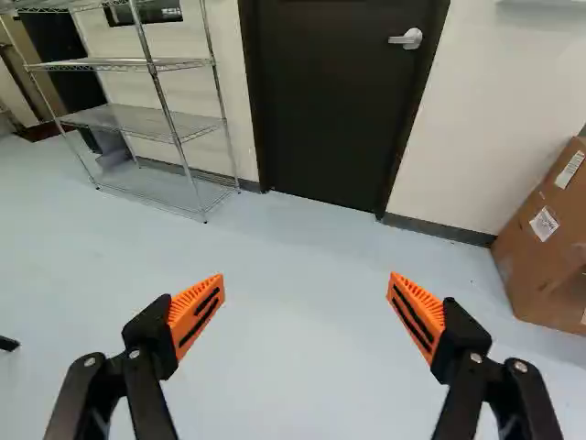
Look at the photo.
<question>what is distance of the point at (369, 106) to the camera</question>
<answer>about 47.1 inches</answer>
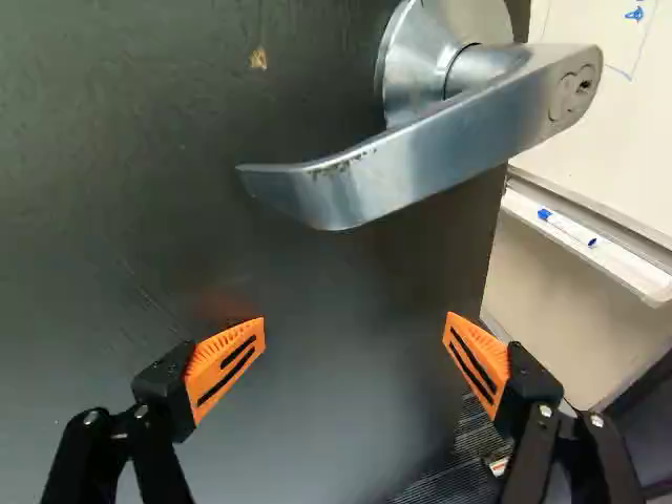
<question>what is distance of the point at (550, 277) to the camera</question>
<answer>about 29.0 inches</answer>
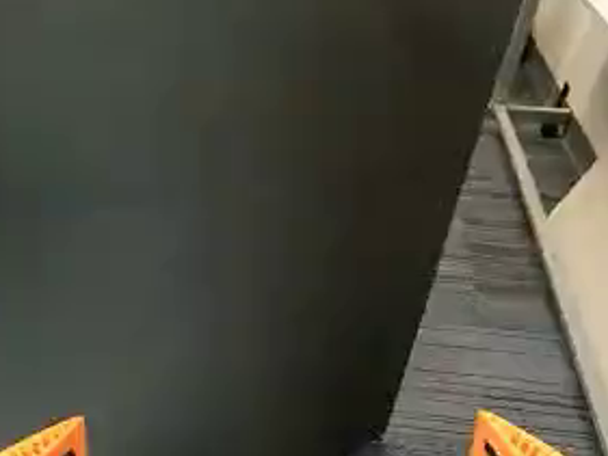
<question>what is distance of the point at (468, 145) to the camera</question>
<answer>about 25.9 inches</answer>
